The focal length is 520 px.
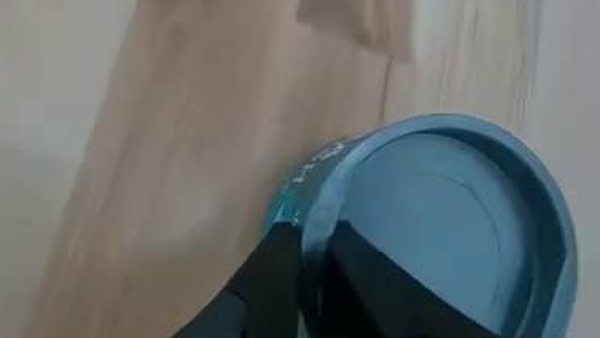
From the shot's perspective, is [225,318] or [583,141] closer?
[225,318]

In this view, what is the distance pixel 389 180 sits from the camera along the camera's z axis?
4.71 inches

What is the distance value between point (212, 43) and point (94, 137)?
0.132 feet

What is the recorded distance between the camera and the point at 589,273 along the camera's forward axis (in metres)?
0.174

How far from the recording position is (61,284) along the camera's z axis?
0.115 m

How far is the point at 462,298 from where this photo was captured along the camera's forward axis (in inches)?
4.93

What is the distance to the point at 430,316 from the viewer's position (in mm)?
69

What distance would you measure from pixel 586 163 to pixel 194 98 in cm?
13.3

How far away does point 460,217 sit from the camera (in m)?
0.126

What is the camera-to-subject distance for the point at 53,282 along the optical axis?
114 millimetres

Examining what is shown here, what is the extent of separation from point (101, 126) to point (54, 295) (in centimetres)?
4.1

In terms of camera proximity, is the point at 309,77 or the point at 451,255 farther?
the point at 309,77

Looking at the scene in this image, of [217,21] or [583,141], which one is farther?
[583,141]

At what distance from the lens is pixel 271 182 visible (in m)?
0.138

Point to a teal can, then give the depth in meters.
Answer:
(436,228), 0.124 meters

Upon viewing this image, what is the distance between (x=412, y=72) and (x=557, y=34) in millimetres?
63

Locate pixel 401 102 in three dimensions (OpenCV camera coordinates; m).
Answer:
(0.030, -0.020, 0.157)

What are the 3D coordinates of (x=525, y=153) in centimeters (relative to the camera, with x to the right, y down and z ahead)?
(5.2, -0.4, 12.5)
